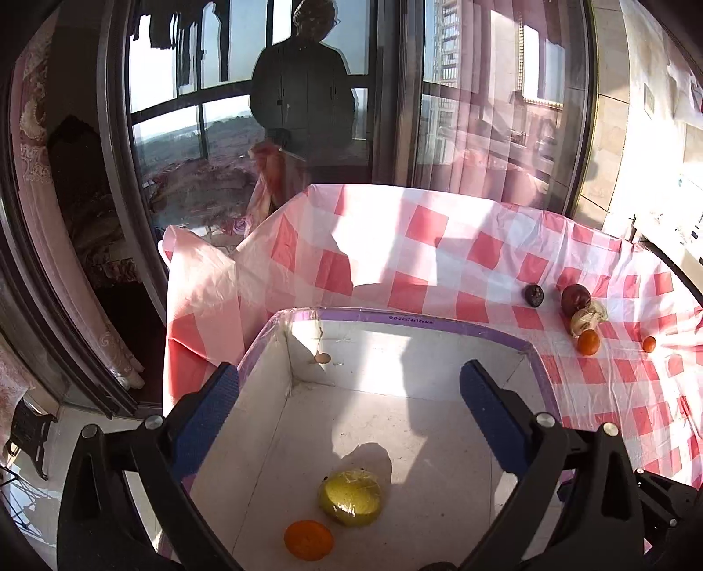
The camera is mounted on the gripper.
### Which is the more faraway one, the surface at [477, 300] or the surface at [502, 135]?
The surface at [502, 135].

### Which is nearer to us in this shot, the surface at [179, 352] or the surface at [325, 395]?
I'd say the surface at [179, 352].

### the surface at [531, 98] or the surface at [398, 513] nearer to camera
Pretty sure it's the surface at [398, 513].

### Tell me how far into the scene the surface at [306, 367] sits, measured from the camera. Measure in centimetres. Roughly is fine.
Depth: 29 cm.

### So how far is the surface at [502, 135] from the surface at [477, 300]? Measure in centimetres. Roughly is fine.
Best guess: 46 cm.

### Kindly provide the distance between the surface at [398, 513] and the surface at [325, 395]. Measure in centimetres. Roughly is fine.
Looks like 16 cm.

